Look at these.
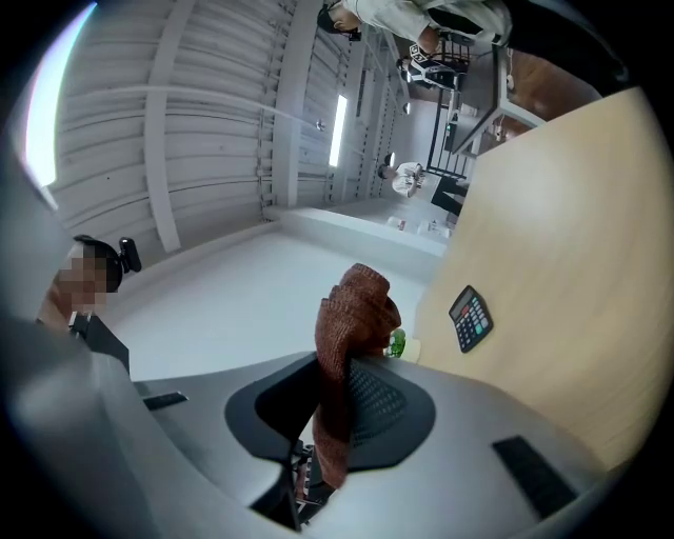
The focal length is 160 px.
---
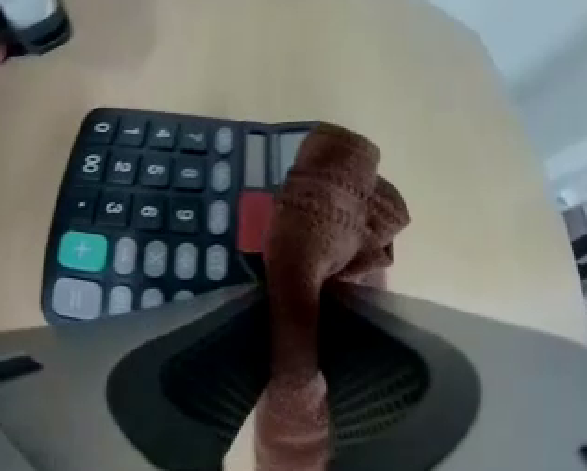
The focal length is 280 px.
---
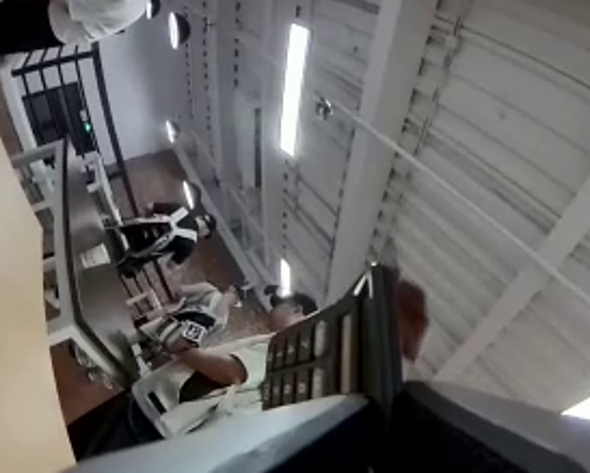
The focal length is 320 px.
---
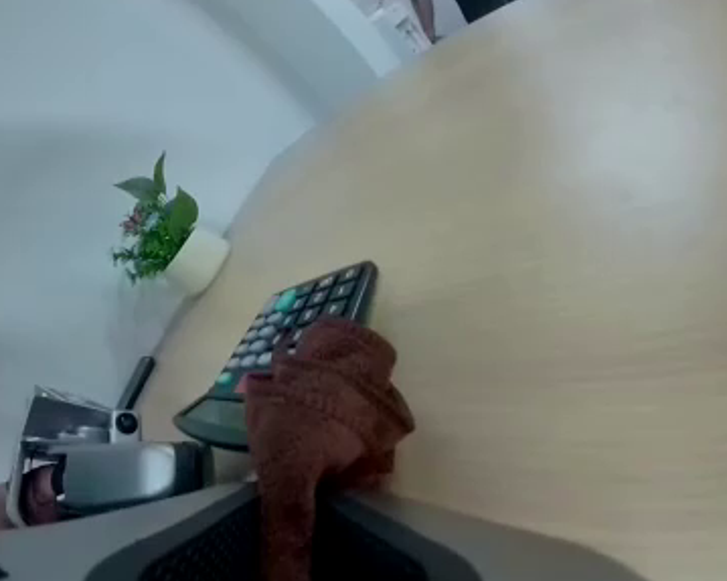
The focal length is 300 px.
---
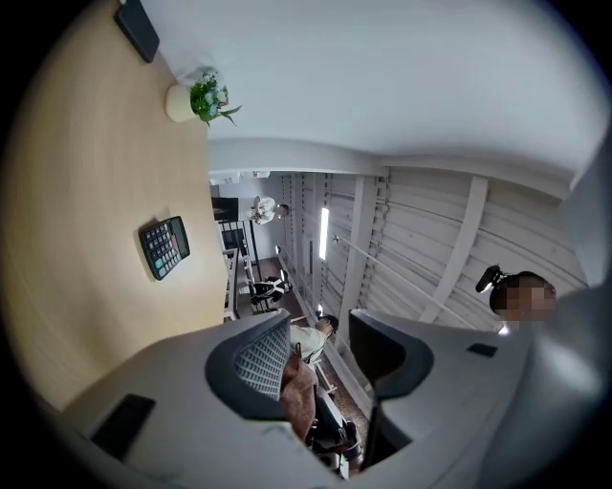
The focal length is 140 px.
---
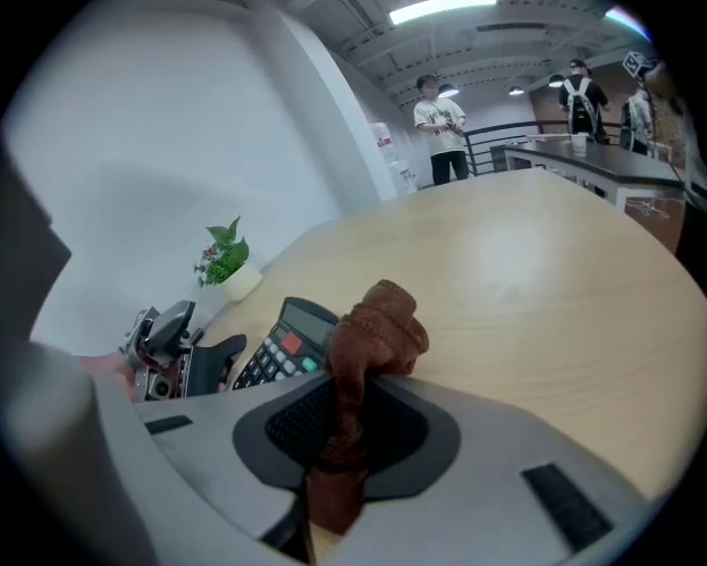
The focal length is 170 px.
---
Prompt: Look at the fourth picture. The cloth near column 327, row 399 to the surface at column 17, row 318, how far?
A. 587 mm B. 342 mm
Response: A. 587 mm

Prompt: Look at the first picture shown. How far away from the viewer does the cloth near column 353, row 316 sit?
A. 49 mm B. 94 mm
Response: B. 94 mm

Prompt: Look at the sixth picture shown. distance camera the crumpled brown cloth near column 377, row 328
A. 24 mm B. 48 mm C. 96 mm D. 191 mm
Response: C. 96 mm

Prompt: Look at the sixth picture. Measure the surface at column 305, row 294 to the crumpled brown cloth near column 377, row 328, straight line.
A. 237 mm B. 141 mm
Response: A. 237 mm

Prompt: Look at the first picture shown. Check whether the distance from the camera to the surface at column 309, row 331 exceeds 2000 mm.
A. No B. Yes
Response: A. No

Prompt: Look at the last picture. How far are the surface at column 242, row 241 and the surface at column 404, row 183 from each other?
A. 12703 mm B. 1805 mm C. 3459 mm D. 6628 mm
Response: B. 1805 mm

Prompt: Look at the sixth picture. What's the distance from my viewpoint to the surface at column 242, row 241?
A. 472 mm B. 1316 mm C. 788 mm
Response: A. 472 mm

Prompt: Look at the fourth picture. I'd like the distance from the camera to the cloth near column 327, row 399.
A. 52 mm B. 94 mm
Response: B. 94 mm

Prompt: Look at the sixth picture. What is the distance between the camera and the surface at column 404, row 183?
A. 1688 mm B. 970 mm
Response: A. 1688 mm

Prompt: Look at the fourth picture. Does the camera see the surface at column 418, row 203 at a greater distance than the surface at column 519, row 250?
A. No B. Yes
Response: B. Yes

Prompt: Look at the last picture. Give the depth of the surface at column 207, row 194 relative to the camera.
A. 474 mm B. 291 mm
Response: A. 474 mm

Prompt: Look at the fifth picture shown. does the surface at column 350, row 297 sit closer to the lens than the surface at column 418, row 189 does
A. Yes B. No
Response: B. No

